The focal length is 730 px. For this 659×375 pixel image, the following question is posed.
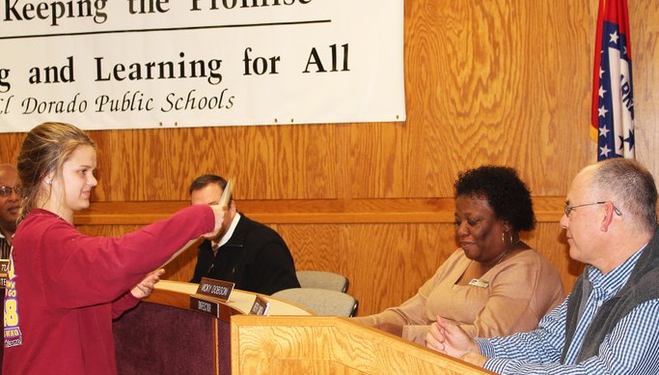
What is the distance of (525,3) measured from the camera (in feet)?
15.7

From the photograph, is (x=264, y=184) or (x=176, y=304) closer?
(x=176, y=304)

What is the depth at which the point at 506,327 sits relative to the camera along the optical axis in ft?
9.51

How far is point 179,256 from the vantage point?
5.35m

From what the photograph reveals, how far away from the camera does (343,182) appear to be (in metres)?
5.09

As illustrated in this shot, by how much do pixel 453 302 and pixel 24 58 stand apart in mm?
3913

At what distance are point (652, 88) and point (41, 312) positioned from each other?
157 inches

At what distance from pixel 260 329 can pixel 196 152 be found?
3806 millimetres

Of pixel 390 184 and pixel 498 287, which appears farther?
pixel 390 184

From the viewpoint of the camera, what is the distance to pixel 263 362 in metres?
1.59

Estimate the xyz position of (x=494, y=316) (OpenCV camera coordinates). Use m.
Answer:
(0.66, 0.51, 2.93)

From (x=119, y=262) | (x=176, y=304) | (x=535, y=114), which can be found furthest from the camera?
(x=535, y=114)

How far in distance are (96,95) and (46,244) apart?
362cm

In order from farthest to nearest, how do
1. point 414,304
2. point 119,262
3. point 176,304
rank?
point 414,304, point 176,304, point 119,262

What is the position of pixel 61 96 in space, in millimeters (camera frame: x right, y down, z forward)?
(-1995, -678, 5448)

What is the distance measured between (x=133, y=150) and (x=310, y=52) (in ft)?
4.90

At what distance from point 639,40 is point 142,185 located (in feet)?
11.6

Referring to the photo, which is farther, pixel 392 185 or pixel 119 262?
pixel 392 185

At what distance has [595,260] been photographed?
6.99 feet

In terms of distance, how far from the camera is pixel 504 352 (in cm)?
243

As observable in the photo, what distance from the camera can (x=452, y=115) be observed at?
16.1 feet

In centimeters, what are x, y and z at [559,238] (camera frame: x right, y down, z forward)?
(151, 33, 483)

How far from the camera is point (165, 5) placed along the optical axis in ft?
17.2
